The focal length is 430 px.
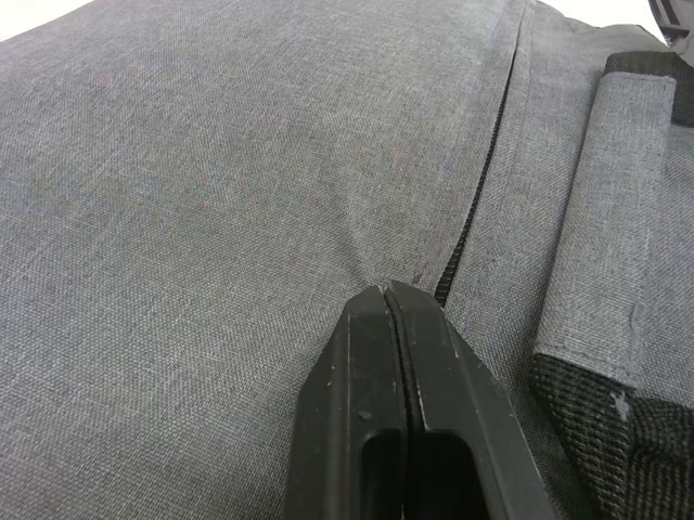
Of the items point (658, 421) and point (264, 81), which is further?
point (264, 81)

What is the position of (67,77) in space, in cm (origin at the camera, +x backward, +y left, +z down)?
(-13.2, 8.7, -5.7)

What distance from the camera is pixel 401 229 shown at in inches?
4.18

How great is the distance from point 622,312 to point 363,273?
0.054m

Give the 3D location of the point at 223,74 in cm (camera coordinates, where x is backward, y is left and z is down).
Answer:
(-13.9, 4.0, -6.1)

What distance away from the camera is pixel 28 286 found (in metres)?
0.097

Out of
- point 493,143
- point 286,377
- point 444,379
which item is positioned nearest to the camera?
point 444,379

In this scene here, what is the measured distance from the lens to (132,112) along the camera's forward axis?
0.408 feet

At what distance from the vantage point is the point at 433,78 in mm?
139

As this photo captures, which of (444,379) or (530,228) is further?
(530,228)

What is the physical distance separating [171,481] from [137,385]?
0.020 metres

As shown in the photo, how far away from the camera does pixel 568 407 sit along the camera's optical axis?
7.4 cm

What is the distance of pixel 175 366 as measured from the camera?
0.288 feet

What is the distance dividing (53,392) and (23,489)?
0.017 m

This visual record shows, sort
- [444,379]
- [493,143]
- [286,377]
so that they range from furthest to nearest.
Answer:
[493,143] > [286,377] > [444,379]

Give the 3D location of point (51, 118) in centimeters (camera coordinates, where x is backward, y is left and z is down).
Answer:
(-12.3, 8.7, -4.2)

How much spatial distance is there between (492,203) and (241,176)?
0.219 feet

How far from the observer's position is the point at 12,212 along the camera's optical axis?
107 millimetres

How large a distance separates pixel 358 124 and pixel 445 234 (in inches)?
1.74

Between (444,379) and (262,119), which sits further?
(262,119)

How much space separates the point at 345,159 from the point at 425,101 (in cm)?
3.6

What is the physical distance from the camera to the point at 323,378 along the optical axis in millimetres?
65

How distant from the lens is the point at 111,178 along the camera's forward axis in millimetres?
113
